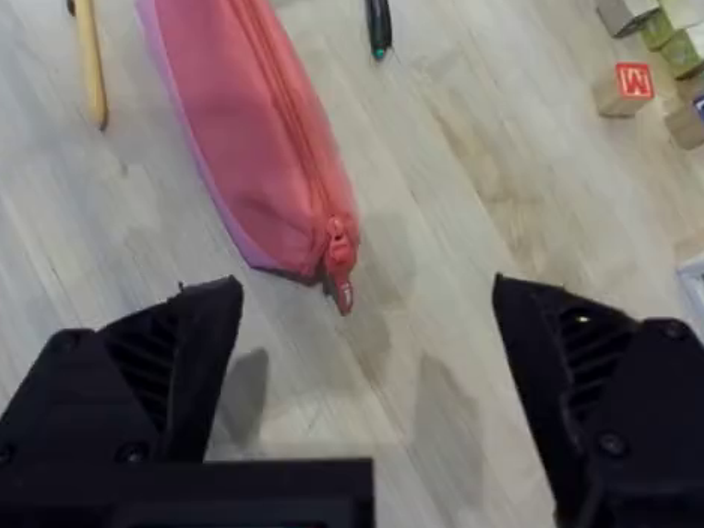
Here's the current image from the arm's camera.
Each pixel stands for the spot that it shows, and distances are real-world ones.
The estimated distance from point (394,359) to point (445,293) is 5.8 cm.
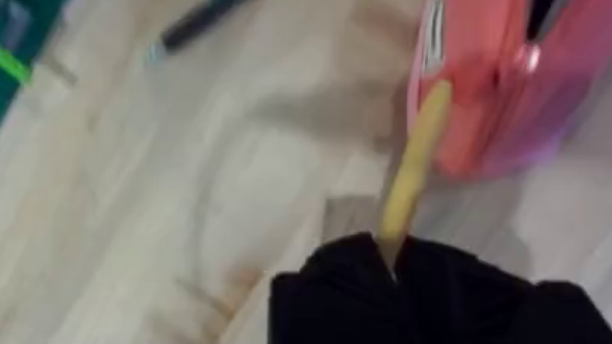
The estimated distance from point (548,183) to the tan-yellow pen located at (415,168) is 15.4 cm.
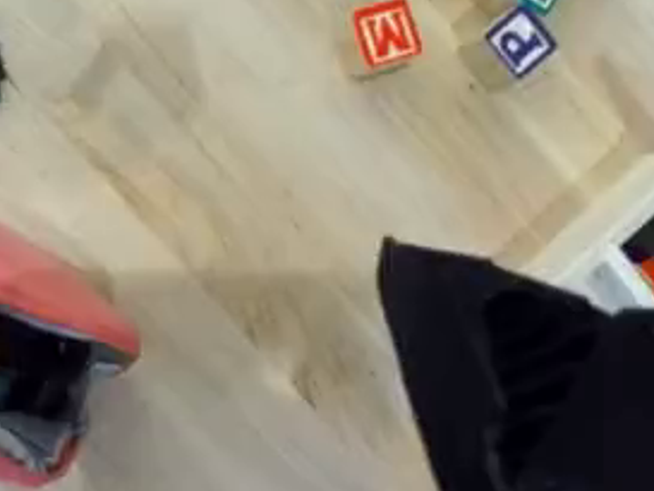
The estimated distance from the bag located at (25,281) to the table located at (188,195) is 11.1 cm.
